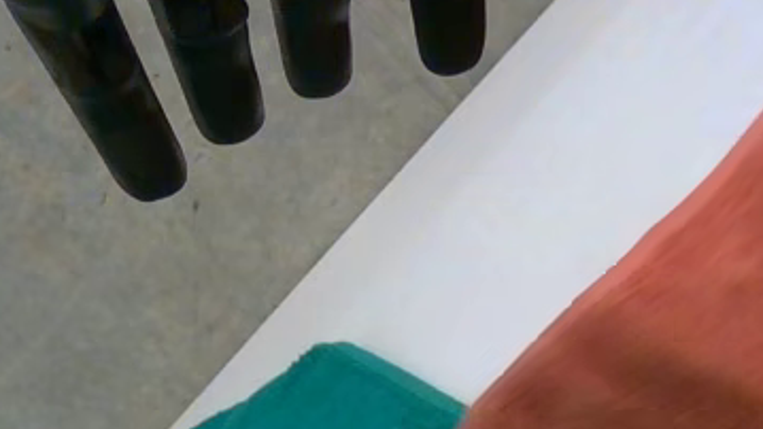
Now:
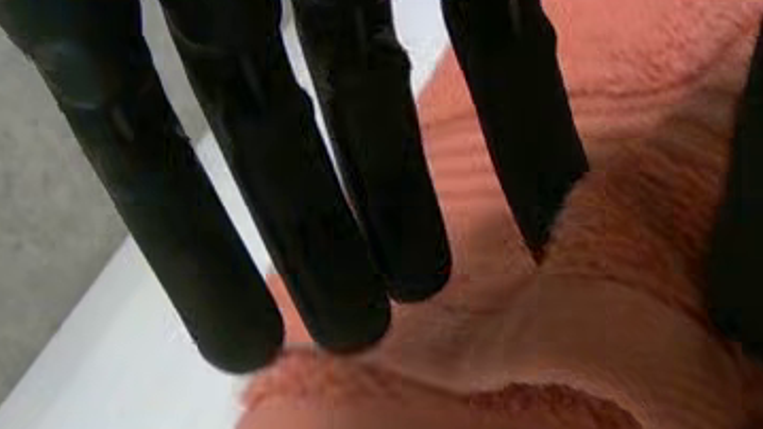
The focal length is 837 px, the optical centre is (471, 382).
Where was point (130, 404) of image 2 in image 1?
[665, 68]
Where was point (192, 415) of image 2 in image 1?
[758, 63]
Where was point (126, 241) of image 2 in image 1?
out of view
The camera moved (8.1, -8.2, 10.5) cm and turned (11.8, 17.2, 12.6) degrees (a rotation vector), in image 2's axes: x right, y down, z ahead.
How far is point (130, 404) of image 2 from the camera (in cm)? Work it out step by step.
Same point in image 1: (665, 68)
Lens distortion: small
Without the rotation = (665, 68) rotated by (-11.8, -17.2, -12.6) degrees = (358, 250)
Disparity in x = 358 − 130 = 228 px
Pixels from centre = 358 − 471 = -113 px
Depth = (focal length × move right − pixels from centre × move ahead) ÷ disparity = (837 × 8.1 − (-113) × 10.5) ÷ 228 = (6779.7 − (-1186.5)) ÷ 228 = 7966.2 ÷ 228 = 34.9 cm
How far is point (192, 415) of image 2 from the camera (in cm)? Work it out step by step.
Same point in image 1: (758, 63)
Lens distortion: small
Without the rotation = (758, 63) rotated by (-11.8, -17.2, -12.6) degrees = (439, 235)
Disparity in x = 439 − 192 = 247 px
Pixels from centre = 439 − 471 = -32 px
Depth = (focal length × move right − pixels from centre × move ahead) ÷ disparity = (837 × 8.1 − (-32) × 10.5) ÷ 247 = (6779.7 − (-336)) ÷ 247 = 7115.7 ÷ 247 = 28.8 cm
